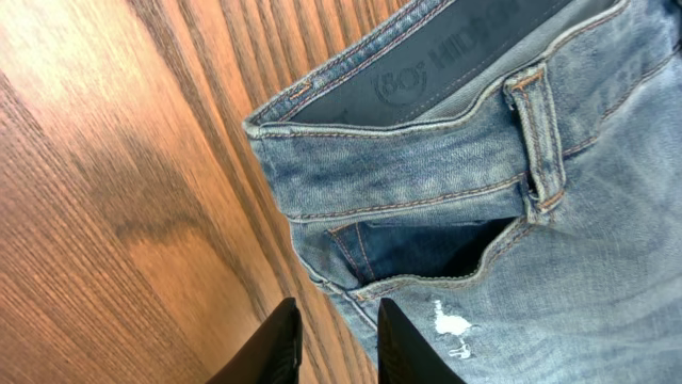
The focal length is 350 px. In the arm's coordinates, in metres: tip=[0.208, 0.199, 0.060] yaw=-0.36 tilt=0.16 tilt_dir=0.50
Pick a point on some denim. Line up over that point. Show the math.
Denim: pixel (486, 211)
Going straight down, the gripper lands at: (324, 218)
Gap right in the image ≈ 0.076 m
Gap up in the image ≈ 0.002 m
Image right, in the arm's axes = (cos(yaw), sin(yaw)) = (cos(-0.36), sin(-0.36)) = (0.936, -0.352)
Image up, in the arm's axes = (-sin(yaw), cos(yaw)) = (0.352, 0.936)
Move = gap right × image right + gap up × image up = 0.076 × (0.936, -0.352) + 0.002 × (0.352, 0.936) = (0.072, -0.025) m
Goal = tip + move = (0.208, 0.199) + (0.072, -0.025) = (0.280, 0.174) m
Distance to move = √(0.072² + (-0.025)²) = 0.076 m
Already lined up (within 0.02 m)? 0.076 ≥ 0.02, so no
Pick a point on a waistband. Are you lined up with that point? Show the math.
Waistband: pixel (346, 171)
Going straight down, the gripper lands at: (324, 218)
Gap right in the image ≈ 0.010 m
Gap up in the image ≈ 0.022 m
Image right, in the arm's axes = (cos(yaw), sin(yaw)) = (cos(-0.36), sin(-0.36)) = (0.936, -0.352)
Image up, in the arm's axes = (-sin(yaw), cos(yaw)) = (0.352, 0.936)
Move = gap right × image right + gap up × image up = 0.010 × (0.936, -0.352) + 0.022 × (0.352, 0.936) = (0.017, 0.017) m
Goal = tip + move = (0.208, 0.199) + (0.017, 0.017) = (0.225, 0.216) m
Distance to move = √(0.017² + 0.017²) = 0.024 m
Lined up (within 0.02 m)? 0.024 ≥ 0.02, so no
